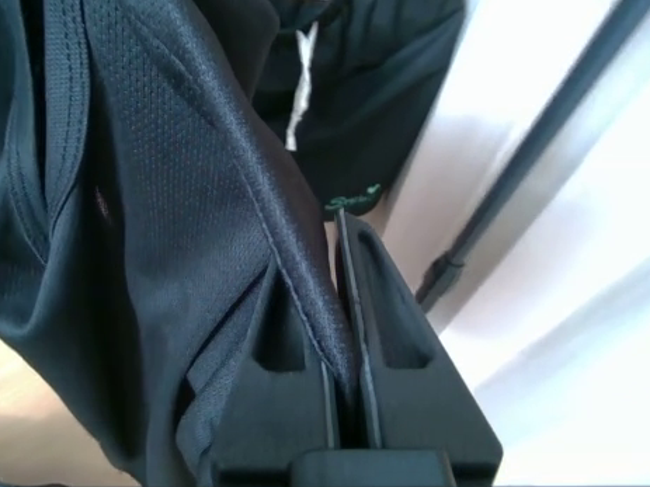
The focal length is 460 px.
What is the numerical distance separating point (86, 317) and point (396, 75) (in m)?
0.518

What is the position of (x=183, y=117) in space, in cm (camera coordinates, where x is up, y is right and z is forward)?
(3.1, -3.5, 10.8)

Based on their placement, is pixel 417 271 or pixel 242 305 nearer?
pixel 242 305

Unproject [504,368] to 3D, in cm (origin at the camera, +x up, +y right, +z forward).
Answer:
(-23.0, 32.8, 85.4)

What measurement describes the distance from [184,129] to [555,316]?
0.734 m

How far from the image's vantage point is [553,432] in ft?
2.383

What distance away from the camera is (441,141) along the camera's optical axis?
64.4 centimetres

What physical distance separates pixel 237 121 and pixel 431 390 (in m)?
0.066

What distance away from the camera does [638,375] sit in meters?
0.579

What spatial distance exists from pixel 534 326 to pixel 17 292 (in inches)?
29.75

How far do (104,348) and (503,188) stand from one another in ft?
1.101

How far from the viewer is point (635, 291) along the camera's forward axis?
0.592m

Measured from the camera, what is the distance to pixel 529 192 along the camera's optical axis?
595 millimetres

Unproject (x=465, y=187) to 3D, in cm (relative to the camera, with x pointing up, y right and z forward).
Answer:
(8.7, 21.4, 71.6)

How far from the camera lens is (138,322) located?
15.9 cm

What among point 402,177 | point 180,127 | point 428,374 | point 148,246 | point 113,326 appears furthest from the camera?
point 402,177

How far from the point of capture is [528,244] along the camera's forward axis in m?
0.611

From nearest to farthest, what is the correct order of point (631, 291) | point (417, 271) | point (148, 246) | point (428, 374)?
point (428, 374) < point (148, 246) < point (631, 291) < point (417, 271)

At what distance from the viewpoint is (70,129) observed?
119mm

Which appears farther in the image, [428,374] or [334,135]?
[334,135]

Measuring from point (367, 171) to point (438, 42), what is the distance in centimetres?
21.1

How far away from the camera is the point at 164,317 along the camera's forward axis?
5.68 inches

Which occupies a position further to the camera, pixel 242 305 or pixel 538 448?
pixel 538 448
